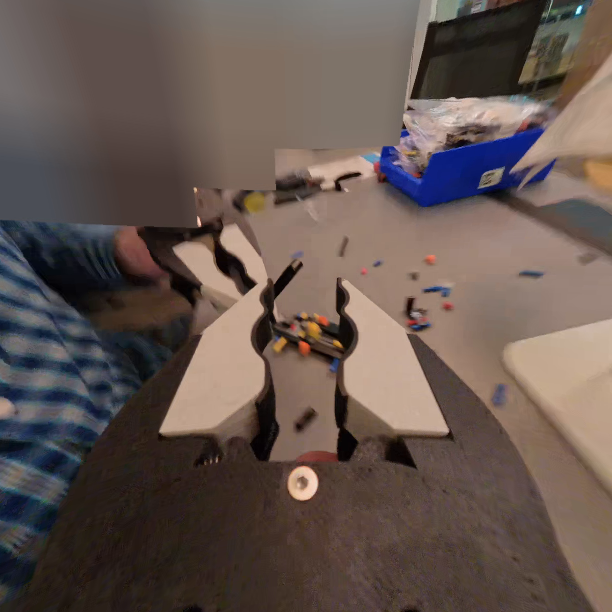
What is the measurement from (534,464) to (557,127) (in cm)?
31.4

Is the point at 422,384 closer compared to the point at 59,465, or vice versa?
the point at 422,384

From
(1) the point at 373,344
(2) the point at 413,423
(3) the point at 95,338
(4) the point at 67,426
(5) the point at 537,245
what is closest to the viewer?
(2) the point at 413,423

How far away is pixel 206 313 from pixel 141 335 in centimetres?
9.3

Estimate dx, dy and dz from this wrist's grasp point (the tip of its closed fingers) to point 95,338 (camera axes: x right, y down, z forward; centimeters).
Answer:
(-19.7, 4.5, 8.7)

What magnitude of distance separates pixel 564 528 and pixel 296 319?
28.5 cm

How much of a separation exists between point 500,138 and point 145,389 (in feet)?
2.158

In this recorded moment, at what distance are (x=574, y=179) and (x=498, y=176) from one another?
6.23 inches

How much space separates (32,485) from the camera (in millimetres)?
138

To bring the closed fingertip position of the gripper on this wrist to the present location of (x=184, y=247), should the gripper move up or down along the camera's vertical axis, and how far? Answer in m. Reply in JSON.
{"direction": "up", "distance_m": 0.035}

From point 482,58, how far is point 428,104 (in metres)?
0.927

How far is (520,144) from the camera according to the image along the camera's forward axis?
18.24 inches

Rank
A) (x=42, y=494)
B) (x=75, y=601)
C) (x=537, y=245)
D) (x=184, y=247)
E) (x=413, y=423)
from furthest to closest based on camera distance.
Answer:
(x=537, y=245)
(x=184, y=247)
(x=42, y=494)
(x=413, y=423)
(x=75, y=601)

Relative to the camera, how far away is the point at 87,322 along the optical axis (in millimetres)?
246

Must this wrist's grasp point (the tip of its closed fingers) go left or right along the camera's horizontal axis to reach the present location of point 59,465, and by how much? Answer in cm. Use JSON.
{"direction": "left", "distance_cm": 14.5}

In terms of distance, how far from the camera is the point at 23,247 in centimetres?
28.7

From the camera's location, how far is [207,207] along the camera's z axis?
0.240 metres

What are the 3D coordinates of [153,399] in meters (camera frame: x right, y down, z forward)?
(-0.041, 0.025, 0.069)

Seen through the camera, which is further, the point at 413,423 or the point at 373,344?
the point at 373,344

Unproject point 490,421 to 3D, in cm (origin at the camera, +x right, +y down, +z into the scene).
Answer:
(4.6, 2.9, 6.5)

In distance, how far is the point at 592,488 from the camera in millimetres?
186

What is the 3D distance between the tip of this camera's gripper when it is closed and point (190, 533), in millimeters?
123

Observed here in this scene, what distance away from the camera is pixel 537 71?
3676 millimetres

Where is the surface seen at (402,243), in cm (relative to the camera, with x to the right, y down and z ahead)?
(16.9, -10.9, 44.7)

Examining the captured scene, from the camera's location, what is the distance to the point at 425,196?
1.659 ft

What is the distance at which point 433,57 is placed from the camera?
116.2 centimetres

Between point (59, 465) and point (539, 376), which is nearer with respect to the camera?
point (59, 465)
